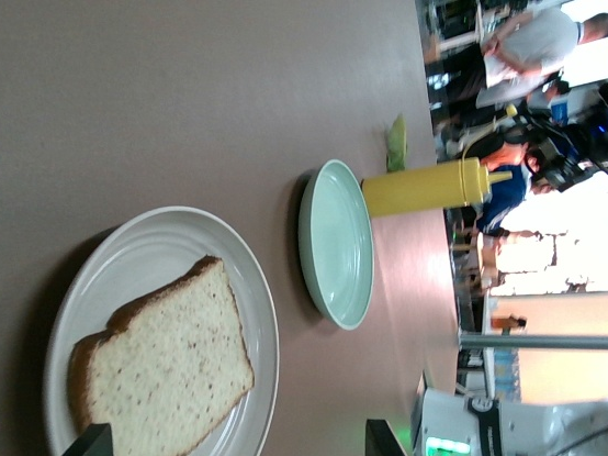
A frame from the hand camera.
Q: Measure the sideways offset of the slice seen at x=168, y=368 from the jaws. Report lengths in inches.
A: left 2.0 in
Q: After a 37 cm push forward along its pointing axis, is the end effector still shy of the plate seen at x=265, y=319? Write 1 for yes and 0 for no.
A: 0
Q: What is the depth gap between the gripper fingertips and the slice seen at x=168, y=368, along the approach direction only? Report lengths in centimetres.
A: 9.2 cm
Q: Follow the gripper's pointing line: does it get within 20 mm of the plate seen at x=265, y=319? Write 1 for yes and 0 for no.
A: 1
